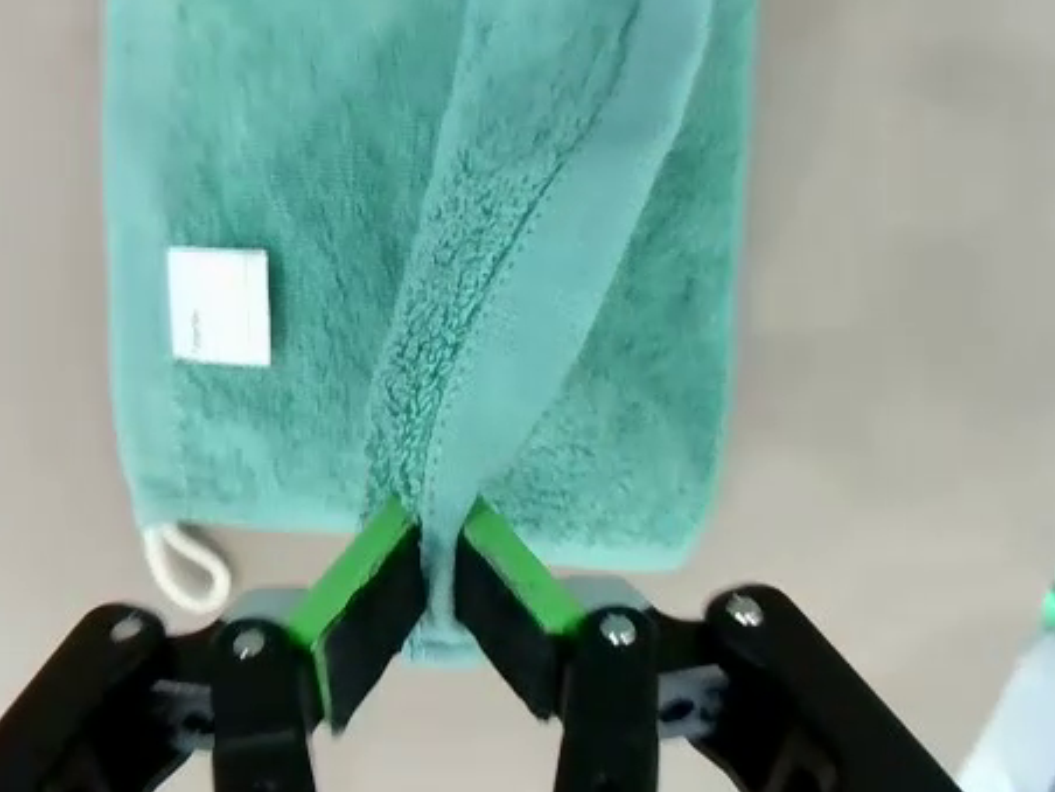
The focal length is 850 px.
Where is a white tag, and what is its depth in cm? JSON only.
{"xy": [218, 307], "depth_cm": 23.8}
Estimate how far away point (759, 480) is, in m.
0.260
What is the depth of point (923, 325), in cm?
24.9
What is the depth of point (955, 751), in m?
0.302
